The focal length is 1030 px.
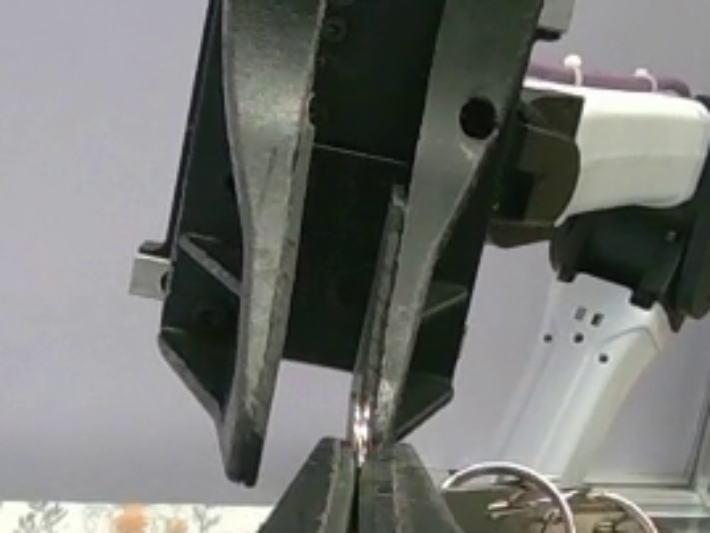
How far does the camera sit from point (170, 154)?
2.547 feet

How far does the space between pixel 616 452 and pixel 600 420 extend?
339mm

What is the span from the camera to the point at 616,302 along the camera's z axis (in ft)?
1.856

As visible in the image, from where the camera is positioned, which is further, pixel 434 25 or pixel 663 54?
pixel 663 54

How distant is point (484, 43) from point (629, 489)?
2.435 ft

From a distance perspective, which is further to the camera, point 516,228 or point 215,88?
point 516,228

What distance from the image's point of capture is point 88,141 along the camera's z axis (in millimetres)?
773

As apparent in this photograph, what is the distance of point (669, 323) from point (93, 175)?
0.439 metres

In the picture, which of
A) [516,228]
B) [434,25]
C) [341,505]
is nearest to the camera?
[341,505]

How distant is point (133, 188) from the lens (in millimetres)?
788

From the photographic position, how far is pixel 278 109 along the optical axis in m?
0.197

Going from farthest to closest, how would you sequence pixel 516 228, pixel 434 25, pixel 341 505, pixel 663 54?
pixel 663 54, pixel 516 228, pixel 434 25, pixel 341 505

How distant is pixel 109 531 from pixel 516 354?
36.1 cm

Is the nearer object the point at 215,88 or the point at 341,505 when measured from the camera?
the point at 341,505

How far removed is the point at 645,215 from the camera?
56.1cm

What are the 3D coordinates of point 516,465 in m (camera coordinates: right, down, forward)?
(0.087, 0.108, 0.549)

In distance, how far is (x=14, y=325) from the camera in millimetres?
835

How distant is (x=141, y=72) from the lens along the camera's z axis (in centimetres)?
75.1

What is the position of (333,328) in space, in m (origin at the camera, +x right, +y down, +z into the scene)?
(-0.005, 0.014, 0.233)

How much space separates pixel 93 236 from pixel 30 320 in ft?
0.310

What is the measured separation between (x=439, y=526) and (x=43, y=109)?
2.332 ft

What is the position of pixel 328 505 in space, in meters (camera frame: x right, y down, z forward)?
(-0.003, 0.027, 0.113)

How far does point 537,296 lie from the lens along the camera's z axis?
0.834m
